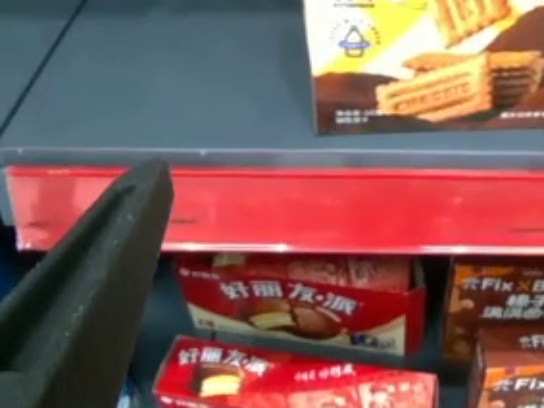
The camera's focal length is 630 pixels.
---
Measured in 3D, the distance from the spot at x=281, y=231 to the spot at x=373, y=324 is 14.1 inches.
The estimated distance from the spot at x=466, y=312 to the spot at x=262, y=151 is 14.4 inches.
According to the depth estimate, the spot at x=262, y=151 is 11.7 inches from the camera.
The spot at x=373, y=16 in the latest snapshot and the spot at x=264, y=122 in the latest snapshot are 3.3 inches apart.
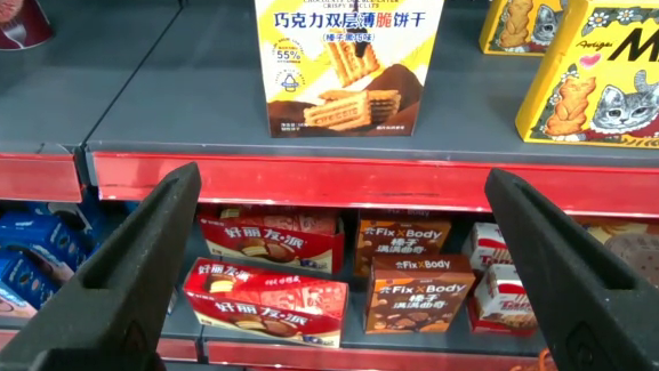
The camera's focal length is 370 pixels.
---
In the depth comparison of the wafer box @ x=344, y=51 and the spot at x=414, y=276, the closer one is the wafer box @ x=344, y=51.
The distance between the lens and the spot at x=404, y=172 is 11.8 inches.
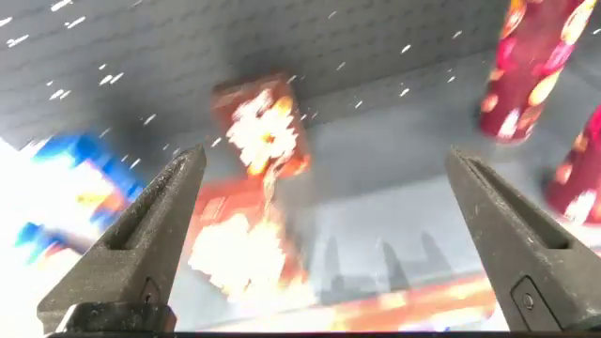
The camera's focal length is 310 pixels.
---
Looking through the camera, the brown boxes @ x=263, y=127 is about 14.5 inches away.
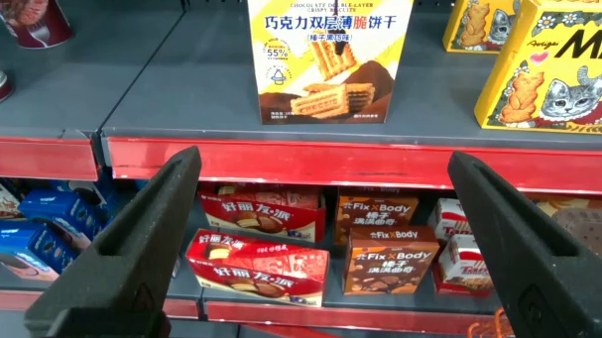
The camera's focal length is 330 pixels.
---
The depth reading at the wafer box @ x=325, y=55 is 10.1 inches.
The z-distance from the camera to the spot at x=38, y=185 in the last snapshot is 25.8 inches.
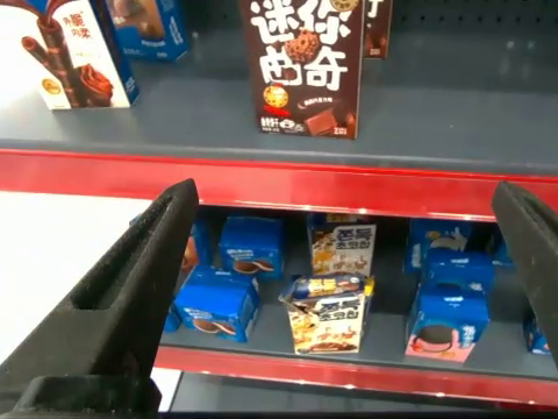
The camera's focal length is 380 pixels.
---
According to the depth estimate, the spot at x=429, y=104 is 14.3 inches from the camera.
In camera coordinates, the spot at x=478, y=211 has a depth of 11.9 inches.
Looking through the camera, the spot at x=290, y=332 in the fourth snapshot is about 25.5 inches away.
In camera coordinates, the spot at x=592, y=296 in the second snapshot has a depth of 3.0 inches.
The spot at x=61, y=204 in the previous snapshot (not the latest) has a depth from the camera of 23.6 inches.
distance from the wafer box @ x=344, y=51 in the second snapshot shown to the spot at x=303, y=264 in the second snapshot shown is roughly 19.1 inches
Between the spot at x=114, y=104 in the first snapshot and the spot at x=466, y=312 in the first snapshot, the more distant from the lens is the spot at x=466, y=312 in the first snapshot.
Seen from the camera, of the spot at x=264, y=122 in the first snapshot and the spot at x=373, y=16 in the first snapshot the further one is the spot at x=264, y=122 in the first snapshot.
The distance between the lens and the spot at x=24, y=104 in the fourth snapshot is 13.3 inches.
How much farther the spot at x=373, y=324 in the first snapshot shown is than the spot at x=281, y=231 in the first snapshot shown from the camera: 12.9 inches.
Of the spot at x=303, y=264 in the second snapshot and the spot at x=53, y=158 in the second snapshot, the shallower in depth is the spot at x=53, y=158 in the second snapshot.
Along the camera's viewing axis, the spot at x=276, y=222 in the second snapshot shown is 24.1 inches out.
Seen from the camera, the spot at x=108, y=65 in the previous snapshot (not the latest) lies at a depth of 15.4 inches.
